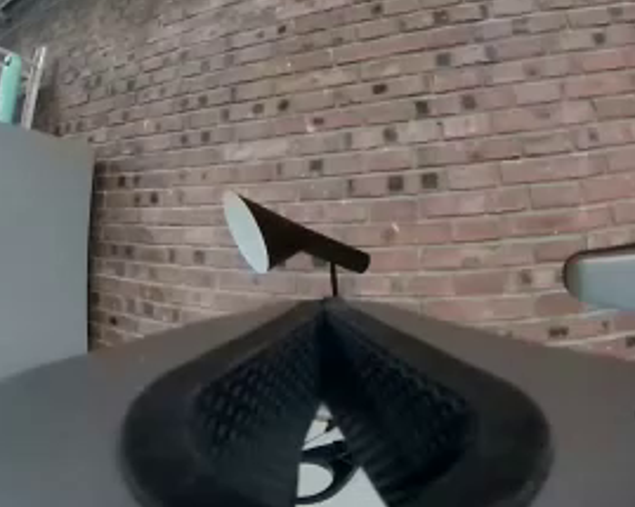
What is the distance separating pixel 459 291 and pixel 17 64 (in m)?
1.325

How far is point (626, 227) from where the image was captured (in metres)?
0.649

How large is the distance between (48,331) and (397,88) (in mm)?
1178

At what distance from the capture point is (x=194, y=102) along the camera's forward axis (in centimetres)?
97.5

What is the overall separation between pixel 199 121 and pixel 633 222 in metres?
1.152

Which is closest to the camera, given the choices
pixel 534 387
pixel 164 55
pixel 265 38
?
pixel 534 387

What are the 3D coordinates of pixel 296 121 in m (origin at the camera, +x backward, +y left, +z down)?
(-0.872, 0.056, -0.337)

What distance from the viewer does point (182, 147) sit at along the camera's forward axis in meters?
0.995

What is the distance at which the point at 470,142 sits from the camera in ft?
2.429

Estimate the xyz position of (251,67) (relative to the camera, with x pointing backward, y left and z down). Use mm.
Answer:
(-904, 194, -521)

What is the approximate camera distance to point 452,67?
73.2cm

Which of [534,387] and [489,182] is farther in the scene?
[489,182]

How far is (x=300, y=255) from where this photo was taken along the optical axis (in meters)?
0.897

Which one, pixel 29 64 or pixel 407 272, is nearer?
pixel 407 272

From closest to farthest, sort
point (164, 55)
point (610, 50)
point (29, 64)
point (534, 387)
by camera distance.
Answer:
point (534, 387) < point (610, 50) < point (164, 55) < point (29, 64)

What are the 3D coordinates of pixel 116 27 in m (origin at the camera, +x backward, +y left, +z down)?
(-1.086, 0.811, -0.835)

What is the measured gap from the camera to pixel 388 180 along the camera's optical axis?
0.812 metres

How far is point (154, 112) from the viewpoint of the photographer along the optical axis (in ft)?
3.375

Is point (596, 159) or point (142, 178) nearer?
point (596, 159)

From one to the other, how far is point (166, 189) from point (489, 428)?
1.101 metres

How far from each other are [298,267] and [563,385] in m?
0.845

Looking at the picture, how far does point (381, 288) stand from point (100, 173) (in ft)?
3.297

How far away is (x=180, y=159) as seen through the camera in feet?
3.283
